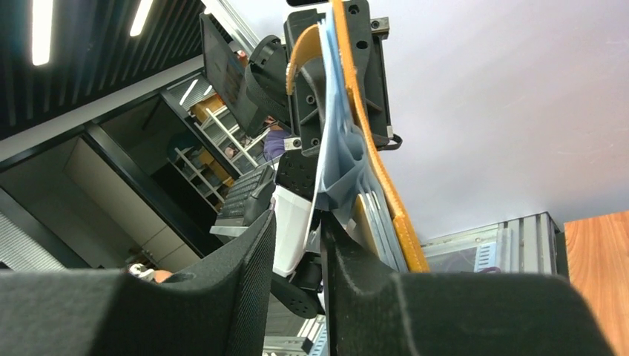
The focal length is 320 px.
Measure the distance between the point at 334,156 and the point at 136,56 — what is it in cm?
447.9

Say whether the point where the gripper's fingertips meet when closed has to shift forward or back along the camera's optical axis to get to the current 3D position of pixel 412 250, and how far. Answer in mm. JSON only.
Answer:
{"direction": "back", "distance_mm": 46}

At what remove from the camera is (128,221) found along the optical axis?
411.5cm

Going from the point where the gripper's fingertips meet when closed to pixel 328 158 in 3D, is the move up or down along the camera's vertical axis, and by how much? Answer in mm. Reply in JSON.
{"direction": "up", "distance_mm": 26}

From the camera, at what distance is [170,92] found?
177.68 inches

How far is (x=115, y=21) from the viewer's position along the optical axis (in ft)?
10.196

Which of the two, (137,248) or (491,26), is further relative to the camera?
(137,248)

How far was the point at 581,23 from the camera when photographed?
43.5 cm

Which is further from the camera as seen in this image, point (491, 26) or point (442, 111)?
point (442, 111)

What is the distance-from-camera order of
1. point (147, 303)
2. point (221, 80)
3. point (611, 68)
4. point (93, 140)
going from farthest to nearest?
point (93, 140), point (221, 80), point (611, 68), point (147, 303)

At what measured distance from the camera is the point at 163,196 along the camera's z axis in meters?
4.016

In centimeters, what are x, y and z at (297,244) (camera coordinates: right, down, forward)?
(-2.0, 9.5, 44.5)

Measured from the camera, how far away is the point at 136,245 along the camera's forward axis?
13.898 ft

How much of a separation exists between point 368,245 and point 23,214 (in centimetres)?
434.3

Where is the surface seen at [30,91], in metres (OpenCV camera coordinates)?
(-2.705, -0.815, 3.044)

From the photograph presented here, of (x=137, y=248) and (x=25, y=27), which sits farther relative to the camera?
(x=137, y=248)

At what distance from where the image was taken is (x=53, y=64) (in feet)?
9.796

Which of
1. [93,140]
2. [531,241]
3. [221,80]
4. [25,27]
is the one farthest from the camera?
[93,140]

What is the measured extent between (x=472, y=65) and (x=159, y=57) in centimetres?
450.7

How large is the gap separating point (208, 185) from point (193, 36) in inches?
81.49

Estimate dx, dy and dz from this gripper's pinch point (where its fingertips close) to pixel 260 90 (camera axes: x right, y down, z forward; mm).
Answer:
(-46, -106, 174)

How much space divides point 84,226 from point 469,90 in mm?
4625

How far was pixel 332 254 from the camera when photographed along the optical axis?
0.100m

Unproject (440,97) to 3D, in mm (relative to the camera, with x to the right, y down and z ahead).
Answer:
(235, -143, 580)

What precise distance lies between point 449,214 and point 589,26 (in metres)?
0.411

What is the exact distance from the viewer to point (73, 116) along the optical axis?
3.618 metres

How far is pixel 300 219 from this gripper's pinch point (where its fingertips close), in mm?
258
